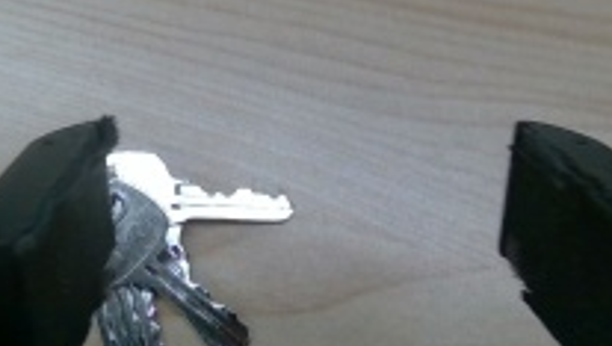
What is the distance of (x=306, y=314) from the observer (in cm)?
16.3

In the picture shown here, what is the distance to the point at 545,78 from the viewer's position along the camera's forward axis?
18.2cm

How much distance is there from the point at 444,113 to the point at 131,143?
3.33 inches

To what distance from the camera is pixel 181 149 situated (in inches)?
6.62

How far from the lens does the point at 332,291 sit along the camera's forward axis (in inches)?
6.49

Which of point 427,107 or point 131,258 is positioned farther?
point 427,107

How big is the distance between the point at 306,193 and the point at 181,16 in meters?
0.06

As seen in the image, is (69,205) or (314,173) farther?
(314,173)

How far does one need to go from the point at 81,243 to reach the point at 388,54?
4.58 inches

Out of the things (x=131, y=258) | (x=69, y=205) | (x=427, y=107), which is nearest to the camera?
(x=69, y=205)

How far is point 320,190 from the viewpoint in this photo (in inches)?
6.67

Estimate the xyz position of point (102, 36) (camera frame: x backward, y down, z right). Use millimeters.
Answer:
(-172, -38, -56)

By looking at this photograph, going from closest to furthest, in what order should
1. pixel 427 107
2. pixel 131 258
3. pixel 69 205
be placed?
1. pixel 69 205
2. pixel 131 258
3. pixel 427 107

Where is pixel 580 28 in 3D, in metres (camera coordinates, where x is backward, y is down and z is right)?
(-0.186, -0.041, 0.078)

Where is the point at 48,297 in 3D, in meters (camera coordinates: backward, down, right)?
(-0.073, 0.014, -0.030)

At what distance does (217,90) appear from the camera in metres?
0.17

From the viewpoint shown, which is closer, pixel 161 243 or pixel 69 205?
pixel 69 205

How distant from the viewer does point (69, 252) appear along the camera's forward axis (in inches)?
3.14

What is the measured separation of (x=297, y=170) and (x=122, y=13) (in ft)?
0.21

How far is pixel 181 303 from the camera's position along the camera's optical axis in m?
0.16

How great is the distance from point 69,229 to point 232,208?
0.09m

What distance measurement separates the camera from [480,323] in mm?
167

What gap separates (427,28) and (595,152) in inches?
3.87
